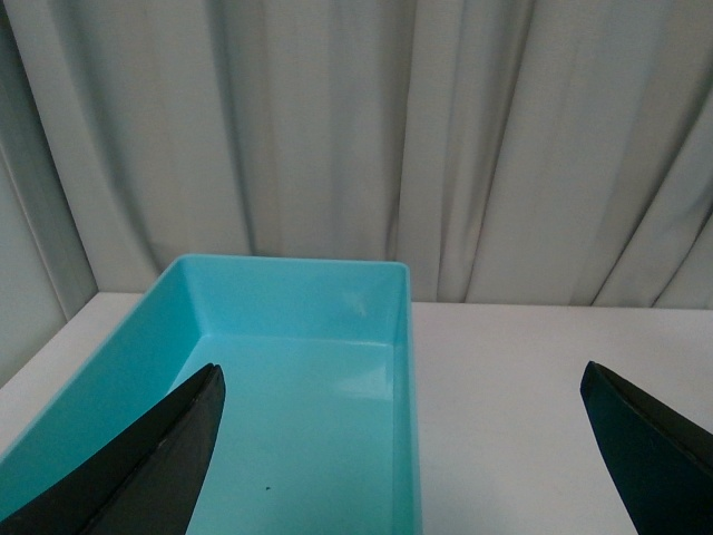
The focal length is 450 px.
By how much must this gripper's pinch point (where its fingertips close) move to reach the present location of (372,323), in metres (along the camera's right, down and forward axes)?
(0.009, 0.033, 0.381)

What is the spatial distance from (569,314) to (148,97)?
53.9cm

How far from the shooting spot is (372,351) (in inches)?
19.01

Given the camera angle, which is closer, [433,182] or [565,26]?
[565,26]

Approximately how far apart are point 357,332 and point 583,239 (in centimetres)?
27.6

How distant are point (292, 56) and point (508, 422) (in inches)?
15.26

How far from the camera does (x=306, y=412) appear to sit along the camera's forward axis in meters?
0.41

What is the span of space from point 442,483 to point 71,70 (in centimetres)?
49.1

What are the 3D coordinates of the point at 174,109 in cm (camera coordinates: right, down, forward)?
(-17.5, -15.8, 42.4)

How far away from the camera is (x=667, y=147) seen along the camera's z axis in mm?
449

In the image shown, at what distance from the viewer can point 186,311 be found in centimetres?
46.7

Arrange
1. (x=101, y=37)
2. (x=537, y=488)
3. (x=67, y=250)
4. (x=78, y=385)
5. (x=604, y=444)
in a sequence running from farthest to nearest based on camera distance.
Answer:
(x=67, y=250)
(x=101, y=37)
(x=537, y=488)
(x=78, y=385)
(x=604, y=444)

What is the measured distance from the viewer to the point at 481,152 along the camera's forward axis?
0.45m

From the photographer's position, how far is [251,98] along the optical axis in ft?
1.44

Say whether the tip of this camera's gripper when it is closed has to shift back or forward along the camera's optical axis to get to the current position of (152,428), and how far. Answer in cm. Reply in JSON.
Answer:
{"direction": "back", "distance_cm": 2.6}

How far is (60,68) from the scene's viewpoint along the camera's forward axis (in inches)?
15.98

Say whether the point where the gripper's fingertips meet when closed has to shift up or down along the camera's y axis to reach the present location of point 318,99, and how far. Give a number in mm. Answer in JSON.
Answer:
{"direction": "up", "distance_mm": 185}

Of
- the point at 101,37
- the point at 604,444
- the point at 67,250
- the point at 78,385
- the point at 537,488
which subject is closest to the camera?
the point at 604,444

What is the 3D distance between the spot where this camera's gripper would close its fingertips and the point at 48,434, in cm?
27.5

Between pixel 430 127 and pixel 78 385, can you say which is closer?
pixel 78 385

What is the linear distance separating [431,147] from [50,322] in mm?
452

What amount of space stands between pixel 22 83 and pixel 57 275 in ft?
0.65

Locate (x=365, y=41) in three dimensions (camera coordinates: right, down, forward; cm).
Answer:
(0.9, -20.8, 39.6)

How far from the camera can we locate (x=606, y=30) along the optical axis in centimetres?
37.6

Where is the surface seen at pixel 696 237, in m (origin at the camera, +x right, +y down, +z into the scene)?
(0.393, -0.041, 0.508)

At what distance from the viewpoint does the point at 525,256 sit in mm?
517

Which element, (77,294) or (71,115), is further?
(77,294)
